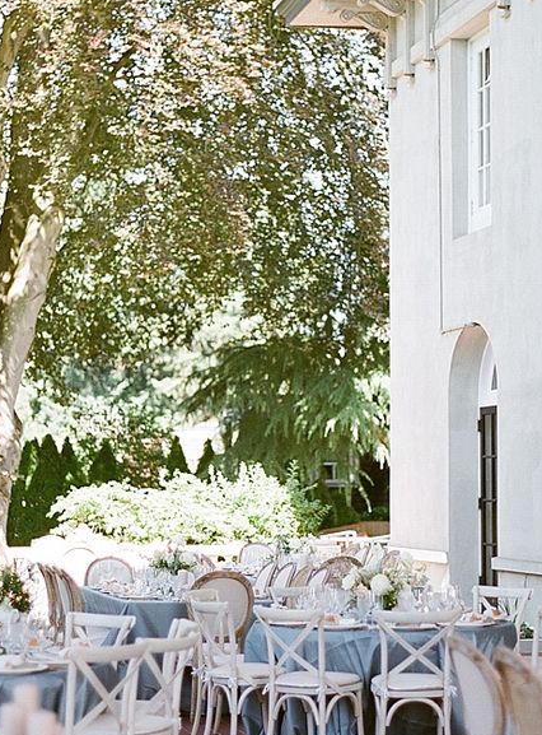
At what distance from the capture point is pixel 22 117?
61.2 feet

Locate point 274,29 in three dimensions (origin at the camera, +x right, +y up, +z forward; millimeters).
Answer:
(41, 4429, 20207)

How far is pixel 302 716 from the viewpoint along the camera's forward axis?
32.9 ft

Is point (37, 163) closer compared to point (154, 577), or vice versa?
point (154, 577)

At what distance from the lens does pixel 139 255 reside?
20.4 metres

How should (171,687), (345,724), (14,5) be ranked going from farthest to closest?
(14,5) > (345,724) > (171,687)

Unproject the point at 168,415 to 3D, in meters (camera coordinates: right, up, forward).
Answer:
(-1.92, -0.90, 28.94)

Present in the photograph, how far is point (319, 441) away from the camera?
79.3 ft

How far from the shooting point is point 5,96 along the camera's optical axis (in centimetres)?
1865

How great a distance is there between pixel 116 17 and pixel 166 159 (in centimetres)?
216

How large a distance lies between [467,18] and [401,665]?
791cm

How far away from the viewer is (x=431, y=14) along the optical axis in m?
16.4

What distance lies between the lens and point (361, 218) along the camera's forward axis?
21.6m

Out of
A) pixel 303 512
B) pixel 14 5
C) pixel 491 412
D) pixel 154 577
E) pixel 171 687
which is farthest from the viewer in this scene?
pixel 303 512

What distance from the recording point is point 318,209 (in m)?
21.6

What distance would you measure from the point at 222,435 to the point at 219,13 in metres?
8.92

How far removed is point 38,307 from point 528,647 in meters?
10.6

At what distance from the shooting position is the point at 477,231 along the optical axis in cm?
1528

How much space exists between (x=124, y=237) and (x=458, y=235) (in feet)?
19.6

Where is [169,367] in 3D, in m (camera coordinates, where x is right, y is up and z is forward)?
(-1.92, 0.00, 29.37)

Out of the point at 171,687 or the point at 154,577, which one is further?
the point at 154,577

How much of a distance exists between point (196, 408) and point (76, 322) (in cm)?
355

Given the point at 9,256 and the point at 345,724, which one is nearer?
the point at 345,724
